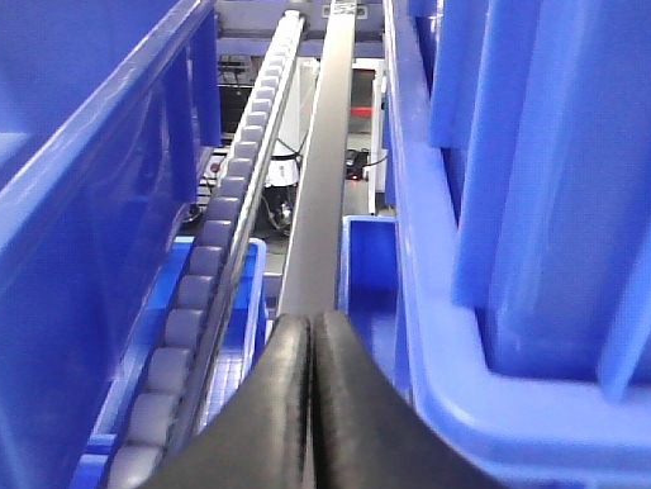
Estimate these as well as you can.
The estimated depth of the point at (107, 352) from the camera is 36.1 centimetres.
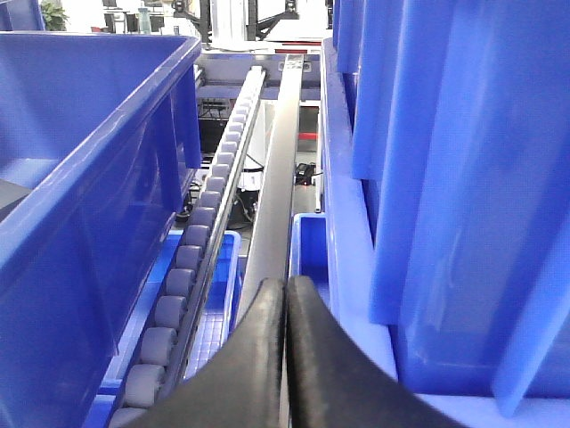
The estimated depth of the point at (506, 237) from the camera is 11.2 centimetres.
